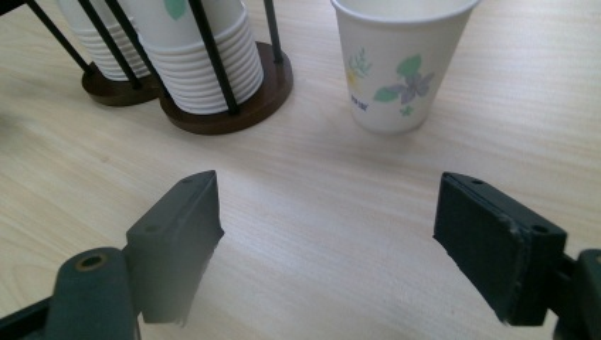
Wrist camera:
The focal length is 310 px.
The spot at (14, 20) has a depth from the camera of 40.9cm.
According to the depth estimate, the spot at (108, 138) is 23.8cm from the camera.
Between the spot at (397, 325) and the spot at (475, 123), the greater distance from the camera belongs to the spot at (475, 123).
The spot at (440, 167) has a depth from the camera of 18.0cm.
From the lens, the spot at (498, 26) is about 25.7cm away.
